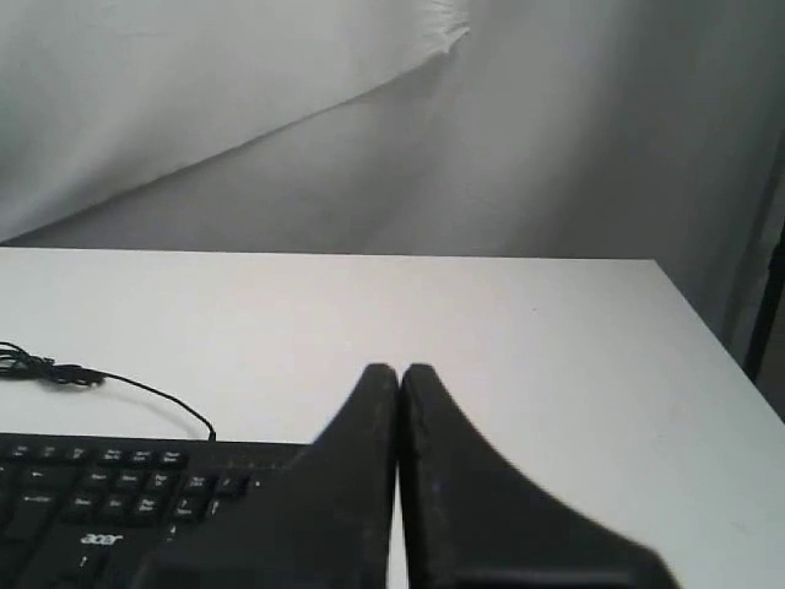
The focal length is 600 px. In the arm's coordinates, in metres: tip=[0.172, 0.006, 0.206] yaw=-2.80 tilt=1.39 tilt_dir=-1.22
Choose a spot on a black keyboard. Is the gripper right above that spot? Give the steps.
Black keyboard: at (88, 503)
Spot straight below the gripper: below the picture
Error right in the picture ≈ -0.181 m
Error up in the picture ≈ 0.157 m
Picture right, in the arm's axes = (cos(yaw), sin(yaw)) = (cos(-2.80), sin(-2.80)) = (-0.942, -0.335)
Picture up, in the arm's axes = (-sin(yaw), cos(yaw)) = (0.335, -0.942)
Move = error right × picture right + error up × picture up = -0.181 × (-0.942, -0.335) + 0.157 × (0.335, -0.942) = (0.223, -0.087) m
New position = tip + move = (0.172, 0.006) + (0.223, -0.087) = (0.395, -0.081) m
Length of the move = √(0.223² + (-0.087)²) = 0.239 m
Lined up (within 0.02 m)? 0.239 ≥ 0.02, so no
